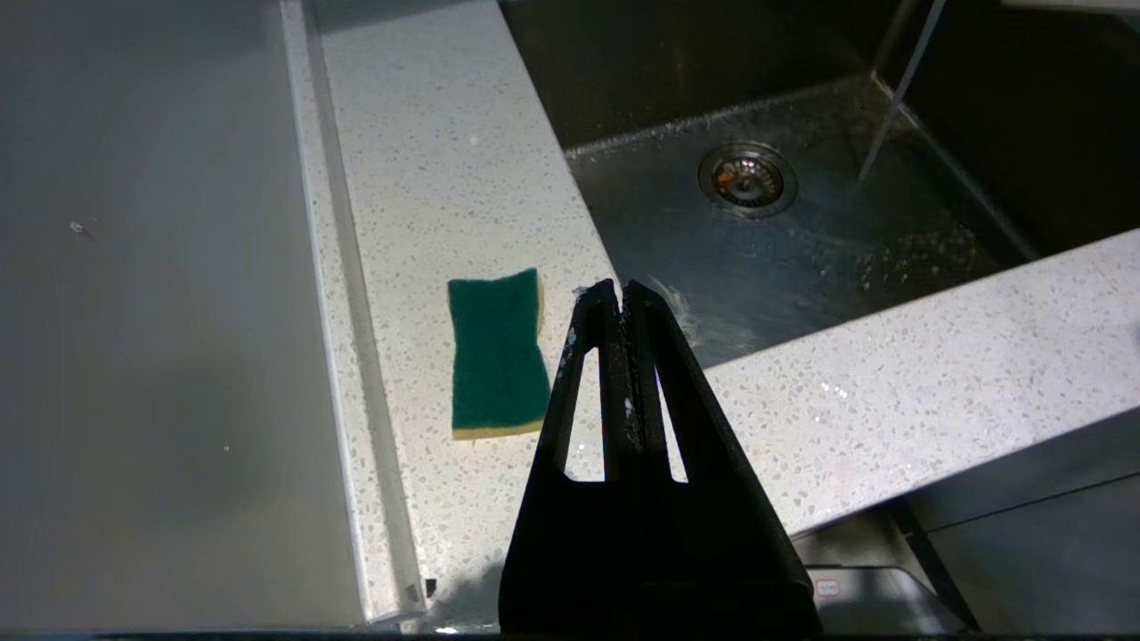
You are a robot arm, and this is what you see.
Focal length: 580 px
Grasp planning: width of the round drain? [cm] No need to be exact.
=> 12 centimeters.
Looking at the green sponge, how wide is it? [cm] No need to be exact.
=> 5 centimeters.
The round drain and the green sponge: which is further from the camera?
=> The round drain.
